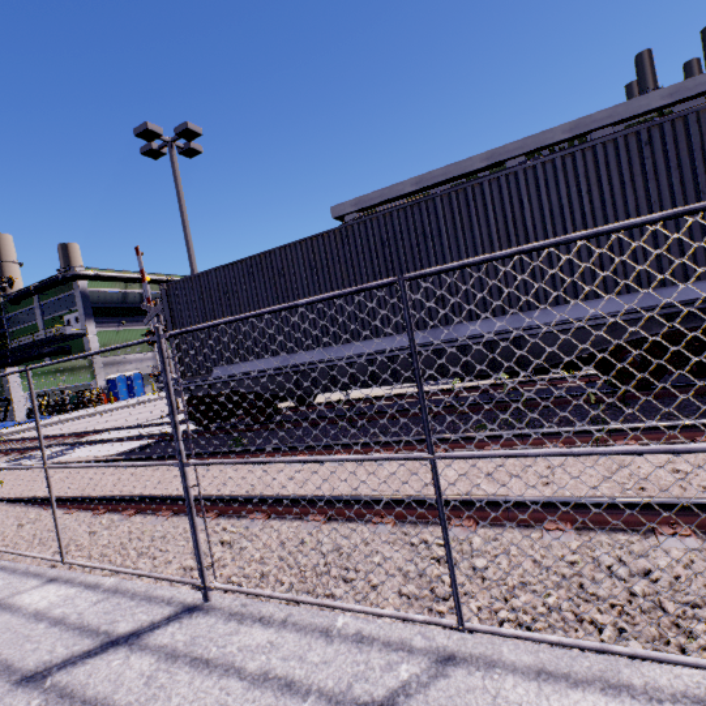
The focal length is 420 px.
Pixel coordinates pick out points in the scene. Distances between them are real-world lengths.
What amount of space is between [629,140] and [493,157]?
59.8 ft

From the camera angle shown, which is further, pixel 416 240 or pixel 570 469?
pixel 416 240

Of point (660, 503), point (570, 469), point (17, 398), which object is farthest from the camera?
point (17, 398)

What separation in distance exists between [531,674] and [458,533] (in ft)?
4.05

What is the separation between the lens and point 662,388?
6.61 meters

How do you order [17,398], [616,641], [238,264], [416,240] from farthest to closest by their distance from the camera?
1. [17,398]
2. [238,264]
3. [416,240]
4. [616,641]

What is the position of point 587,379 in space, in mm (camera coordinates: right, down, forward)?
(4894, 537, 8870)

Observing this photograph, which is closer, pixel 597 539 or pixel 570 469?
pixel 597 539

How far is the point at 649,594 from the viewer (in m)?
2.51

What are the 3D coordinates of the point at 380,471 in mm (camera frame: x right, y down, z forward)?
(348, 1540, 5454)

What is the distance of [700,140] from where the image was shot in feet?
19.5

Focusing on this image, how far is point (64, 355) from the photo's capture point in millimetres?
46660

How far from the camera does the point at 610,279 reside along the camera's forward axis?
21.7 ft

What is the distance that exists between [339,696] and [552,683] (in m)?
1.11

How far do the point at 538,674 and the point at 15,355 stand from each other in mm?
64717

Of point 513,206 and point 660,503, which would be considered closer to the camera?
point 660,503

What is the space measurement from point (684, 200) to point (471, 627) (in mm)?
6646

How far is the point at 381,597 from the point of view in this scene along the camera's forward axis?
2.70 meters

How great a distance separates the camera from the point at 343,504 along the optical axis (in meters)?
4.16

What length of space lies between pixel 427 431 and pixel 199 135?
15338 millimetres

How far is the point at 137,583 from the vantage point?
12.7 ft

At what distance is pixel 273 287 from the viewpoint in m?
9.35

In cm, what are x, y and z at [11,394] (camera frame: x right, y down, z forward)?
(-3108, 376, 3707)
